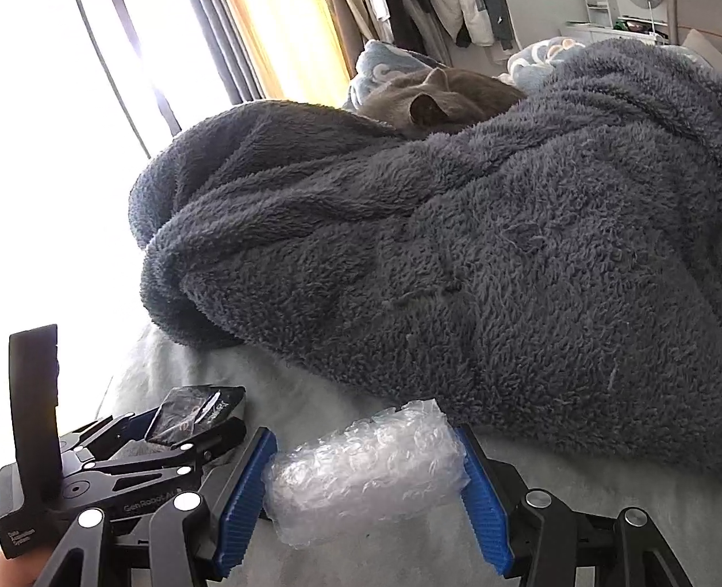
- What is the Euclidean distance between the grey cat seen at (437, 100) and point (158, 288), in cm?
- 29.3 centimeters
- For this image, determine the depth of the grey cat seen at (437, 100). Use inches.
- 11.8 inches
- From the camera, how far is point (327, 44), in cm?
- 145.3 centimeters
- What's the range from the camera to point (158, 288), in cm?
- 22.8 centimeters
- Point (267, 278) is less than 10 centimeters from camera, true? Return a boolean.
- False
